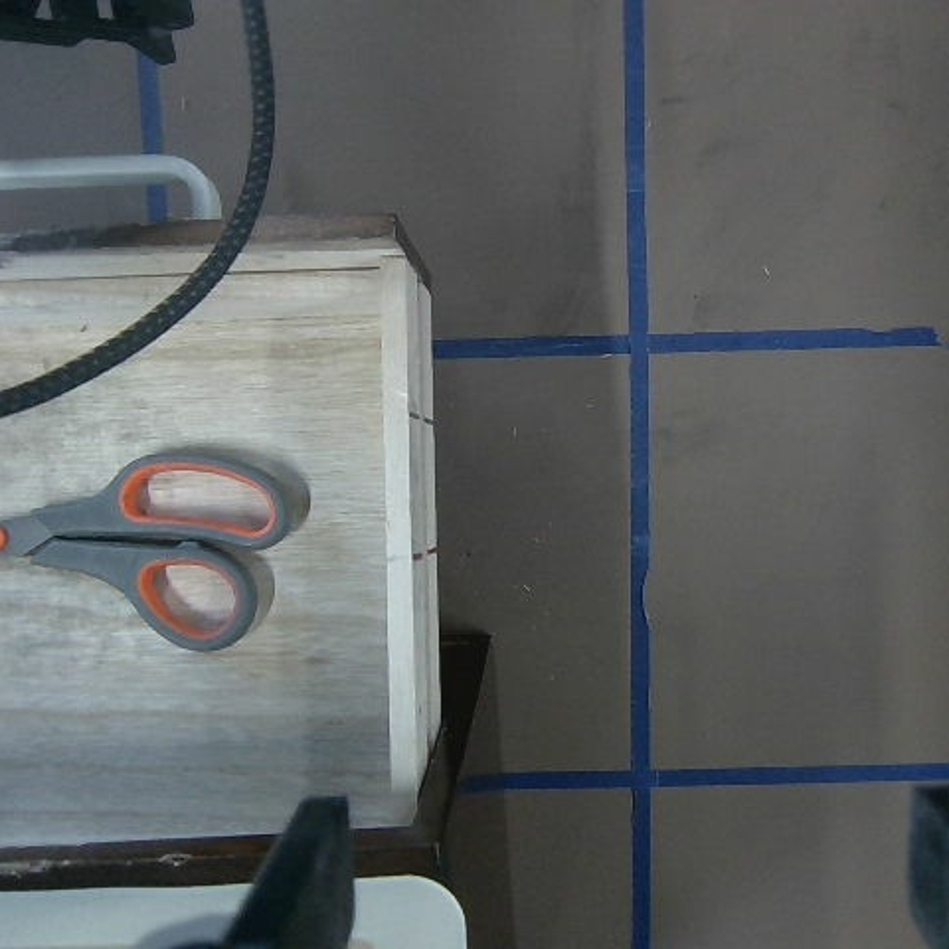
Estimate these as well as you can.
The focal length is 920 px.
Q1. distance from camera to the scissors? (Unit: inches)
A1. Looks like 14.3in.

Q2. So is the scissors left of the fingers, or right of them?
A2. Looks like left.

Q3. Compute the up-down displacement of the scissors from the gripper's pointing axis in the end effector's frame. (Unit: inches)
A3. Target offset 0.3in up.

